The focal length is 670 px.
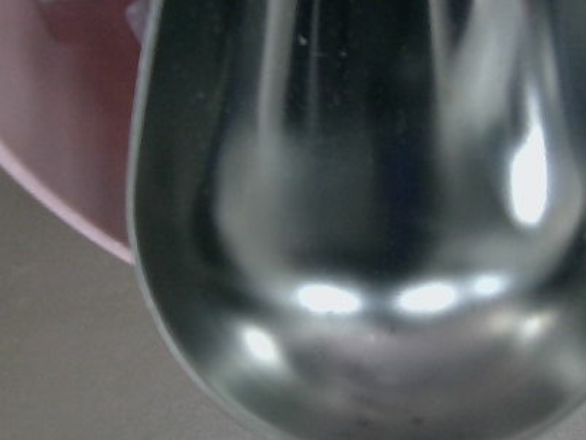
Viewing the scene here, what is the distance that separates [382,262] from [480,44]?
0.040m

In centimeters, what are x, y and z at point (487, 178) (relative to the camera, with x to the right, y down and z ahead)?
(3.3, -0.7, 11.3)

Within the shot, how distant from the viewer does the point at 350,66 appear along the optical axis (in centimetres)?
11.3

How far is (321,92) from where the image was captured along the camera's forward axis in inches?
4.48

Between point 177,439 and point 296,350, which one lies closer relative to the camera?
point 296,350

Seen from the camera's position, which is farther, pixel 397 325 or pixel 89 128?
pixel 89 128

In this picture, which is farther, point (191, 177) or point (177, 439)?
point (177, 439)

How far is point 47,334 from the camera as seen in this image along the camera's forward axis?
0.801 ft

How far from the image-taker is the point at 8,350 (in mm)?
246

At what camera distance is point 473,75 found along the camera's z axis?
0.112 metres

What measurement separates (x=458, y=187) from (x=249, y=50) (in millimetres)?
42

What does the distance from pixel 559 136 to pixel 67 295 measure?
0.181 m

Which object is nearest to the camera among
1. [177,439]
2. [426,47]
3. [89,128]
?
[426,47]

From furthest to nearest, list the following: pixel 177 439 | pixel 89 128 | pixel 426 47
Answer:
pixel 177 439 → pixel 89 128 → pixel 426 47

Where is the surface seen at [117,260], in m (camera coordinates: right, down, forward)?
(-0.060, 0.014, 0.235)

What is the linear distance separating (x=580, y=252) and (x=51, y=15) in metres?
0.116

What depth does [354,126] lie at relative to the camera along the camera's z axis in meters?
0.114

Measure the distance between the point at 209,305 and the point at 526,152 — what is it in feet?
0.198

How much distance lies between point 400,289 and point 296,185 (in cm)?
2.5

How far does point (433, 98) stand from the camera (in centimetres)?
11.3

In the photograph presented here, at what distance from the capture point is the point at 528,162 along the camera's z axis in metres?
0.113

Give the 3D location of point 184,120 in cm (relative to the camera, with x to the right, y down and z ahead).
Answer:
(-1.8, -1.7, 11.5)

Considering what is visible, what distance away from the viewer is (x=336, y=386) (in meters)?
0.116
